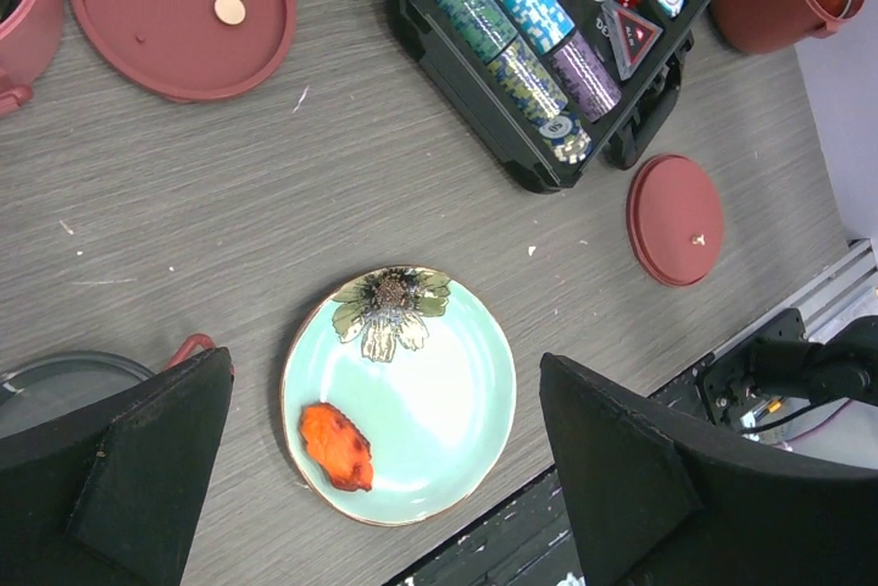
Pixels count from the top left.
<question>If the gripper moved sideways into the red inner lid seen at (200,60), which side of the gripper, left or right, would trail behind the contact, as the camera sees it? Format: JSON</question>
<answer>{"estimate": "right"}</answer>
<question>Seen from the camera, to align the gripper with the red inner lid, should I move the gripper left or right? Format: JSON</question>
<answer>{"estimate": "left"}</answer>
